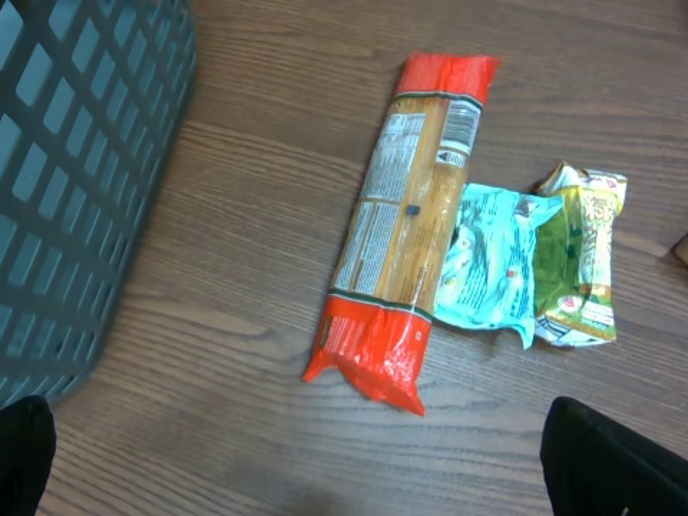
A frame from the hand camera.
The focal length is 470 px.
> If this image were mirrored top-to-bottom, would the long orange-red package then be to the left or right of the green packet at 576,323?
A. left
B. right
A. left
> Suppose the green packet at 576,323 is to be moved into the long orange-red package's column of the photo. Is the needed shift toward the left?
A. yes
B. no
A. yes
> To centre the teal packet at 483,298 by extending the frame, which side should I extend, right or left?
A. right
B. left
A. right
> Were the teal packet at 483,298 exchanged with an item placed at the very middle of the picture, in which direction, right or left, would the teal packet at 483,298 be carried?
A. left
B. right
A. left
